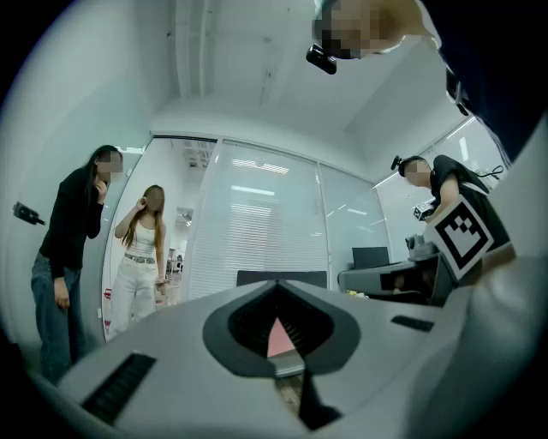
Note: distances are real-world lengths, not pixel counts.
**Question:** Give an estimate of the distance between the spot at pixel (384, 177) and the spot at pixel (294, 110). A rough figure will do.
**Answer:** That's roughly 2.0 meters.

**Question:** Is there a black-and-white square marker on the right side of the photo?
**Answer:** Yes, there is

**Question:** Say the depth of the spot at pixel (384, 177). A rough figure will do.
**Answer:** 1.8 meters from the camera.

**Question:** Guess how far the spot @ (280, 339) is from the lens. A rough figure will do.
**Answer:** Its depth is about 0.5 meters.

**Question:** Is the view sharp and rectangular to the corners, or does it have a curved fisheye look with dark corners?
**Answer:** Curved fisheye look with dark corners

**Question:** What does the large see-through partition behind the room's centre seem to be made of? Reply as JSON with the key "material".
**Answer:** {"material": "glass"}

